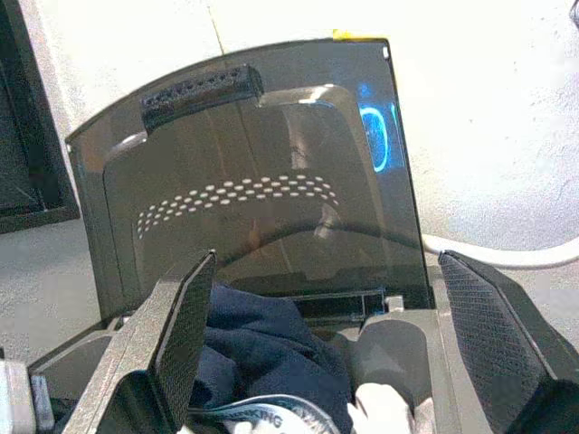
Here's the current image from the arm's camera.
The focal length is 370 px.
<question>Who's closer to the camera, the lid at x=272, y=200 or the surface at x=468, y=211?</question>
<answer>the lid at x=272, y=200</answer>
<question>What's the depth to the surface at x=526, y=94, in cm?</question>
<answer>48.3 centimetres</answer>
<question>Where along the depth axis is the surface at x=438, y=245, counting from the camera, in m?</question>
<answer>0.375 metres</answer>
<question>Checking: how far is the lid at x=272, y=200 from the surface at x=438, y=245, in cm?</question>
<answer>18.7 centimetres</answer>
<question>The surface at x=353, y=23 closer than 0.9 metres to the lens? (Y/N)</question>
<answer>Y</answer>
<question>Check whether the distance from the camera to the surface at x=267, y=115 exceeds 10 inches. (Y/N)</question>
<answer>Y</answer>
